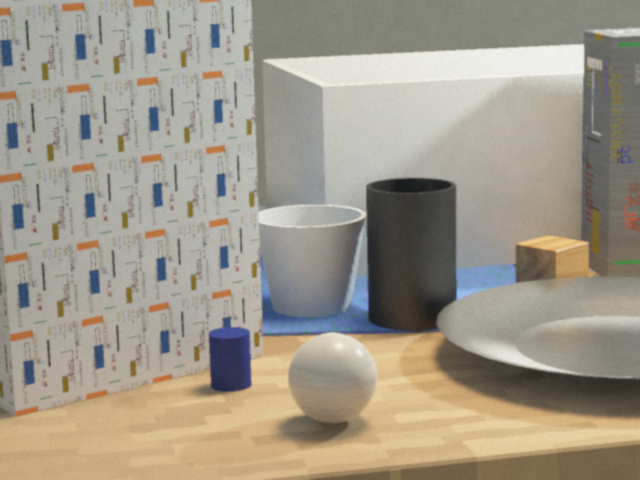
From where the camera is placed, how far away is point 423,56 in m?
1.535

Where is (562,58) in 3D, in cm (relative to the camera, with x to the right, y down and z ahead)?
(25.9, -19.4, 157.2)

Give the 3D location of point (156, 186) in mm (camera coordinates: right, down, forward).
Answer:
(-111, -36, 1000)

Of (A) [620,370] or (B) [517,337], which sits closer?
(A) [620,370]

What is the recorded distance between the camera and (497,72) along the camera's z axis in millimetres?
1557

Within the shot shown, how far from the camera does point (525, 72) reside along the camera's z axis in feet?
5.134

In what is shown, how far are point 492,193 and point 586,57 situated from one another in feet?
0.475

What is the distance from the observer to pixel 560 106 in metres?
1.312

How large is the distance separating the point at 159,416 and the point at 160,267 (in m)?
0.111

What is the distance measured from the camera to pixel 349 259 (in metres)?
1.170

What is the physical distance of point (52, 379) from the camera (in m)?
0.974

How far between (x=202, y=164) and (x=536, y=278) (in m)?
0.333

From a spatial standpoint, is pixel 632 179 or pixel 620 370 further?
pixel 632 179

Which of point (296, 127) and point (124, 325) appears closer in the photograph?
point (124, 325)

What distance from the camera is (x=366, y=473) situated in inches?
33.69

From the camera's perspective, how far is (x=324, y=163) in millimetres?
1272

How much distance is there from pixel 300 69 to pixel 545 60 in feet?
0.879
